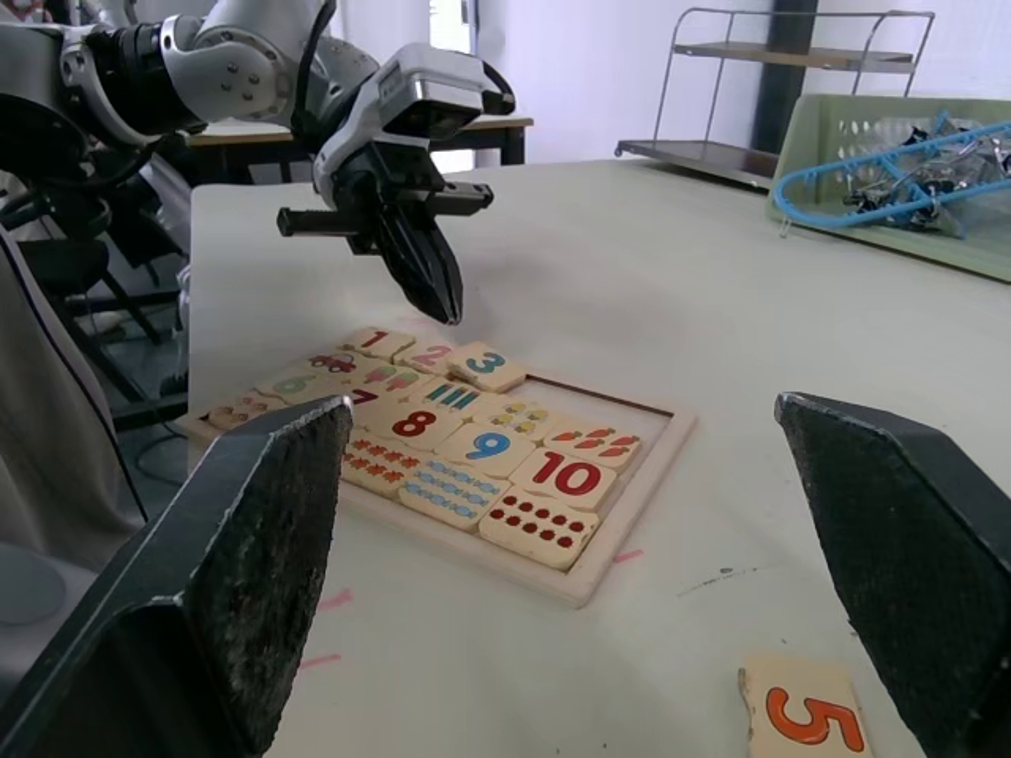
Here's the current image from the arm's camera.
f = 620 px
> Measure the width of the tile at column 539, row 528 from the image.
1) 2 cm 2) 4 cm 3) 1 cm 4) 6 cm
2
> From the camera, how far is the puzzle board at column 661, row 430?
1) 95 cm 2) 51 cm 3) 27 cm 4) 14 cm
3
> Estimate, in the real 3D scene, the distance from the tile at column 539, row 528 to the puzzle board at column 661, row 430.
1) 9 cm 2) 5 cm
1
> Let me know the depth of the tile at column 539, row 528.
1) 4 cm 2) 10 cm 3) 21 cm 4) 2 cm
3
